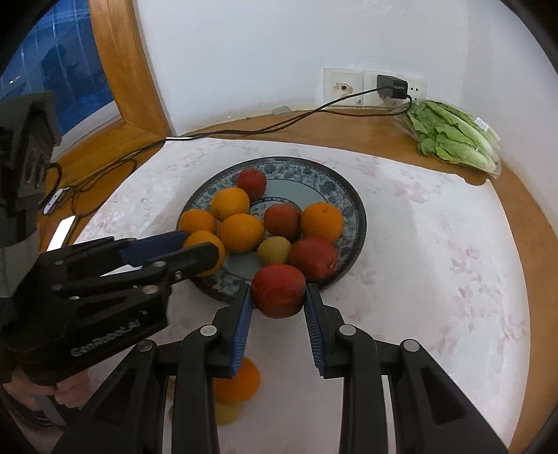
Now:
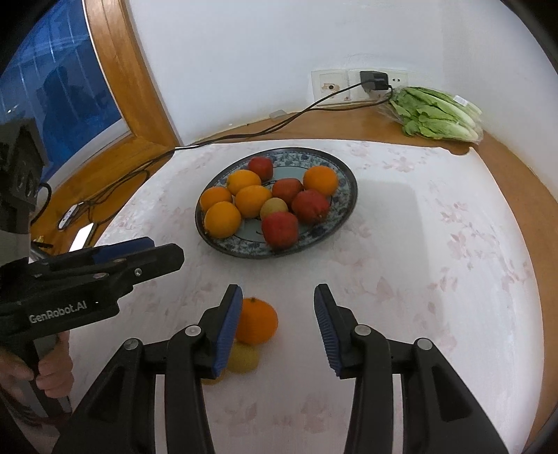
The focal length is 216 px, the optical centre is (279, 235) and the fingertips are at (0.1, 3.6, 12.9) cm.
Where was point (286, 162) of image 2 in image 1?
[285, 175]
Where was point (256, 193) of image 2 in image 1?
[245, 225]
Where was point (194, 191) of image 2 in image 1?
[179, 196]
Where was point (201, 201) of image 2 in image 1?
[182, 218]
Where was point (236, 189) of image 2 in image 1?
[222, 216]
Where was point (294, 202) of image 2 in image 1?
[296, 249]
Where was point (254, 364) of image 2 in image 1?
[233, 417]
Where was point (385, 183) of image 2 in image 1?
[395, 214]
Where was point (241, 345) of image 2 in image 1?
[221, 402]
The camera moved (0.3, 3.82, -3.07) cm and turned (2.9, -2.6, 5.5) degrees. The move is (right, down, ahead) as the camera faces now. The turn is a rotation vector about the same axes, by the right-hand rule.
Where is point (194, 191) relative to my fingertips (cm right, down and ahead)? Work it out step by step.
Match in image 1: (179, 196)
Lens distortion: small
Without the rotation = (179, 196) rotated by (-2.9, 2.6, -5.5) degrees = (189, 217)
Parallax in y = 217 - 191 = 26 px
Pixels from centre = 217 - 235 = -18 px
Depth = (focal length * move down - pixels from centre * move ahead) / parallax = (216 * 3.82 - (-18) * (-3.07)) / 26 = (825.12 - 55.26) / 26 = 769.86 / 26 = 29.6 cm
Right of the camera: about -12.6 cm
Down from the camera: about -6.4 cm
Offset = (right, down, depth) - fingertips = (-12.6, -6.4, 29.6) - (0.1, 3.6, 12.9) = (-12.7, -10.0, 16.7) cm
Between the fingers? no
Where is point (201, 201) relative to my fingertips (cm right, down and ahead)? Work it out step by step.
Match in image 1: (182, 218)
Lens distortion: small
Without the rotation = (182, 218) rotated by (-2.9, 2.6, -5.5) degrees = (193, 238)
Parallax in y = 238 - 201 = 37 px
Pixels from centre = 238 - 235 = 3 px
Depth = (focal length * move down - pixels from centre * move ahead) / parallax = (216 * 3.82 - 3 * (-3.07)) / 37 = (825.12 - (-9.21)) / 37 = 834.33 / 37 = 22.5 cm
Right of the camera: about -8.6 cm
Down from the camera: about -3.8 cm
Offset = (right, down, depth) - fingertips = (-8.6, -3.8, 22.5) - (0.1, 3.6, 12.9) = (-8.7, -7.4, 9.6) cm
Between the fingers? no
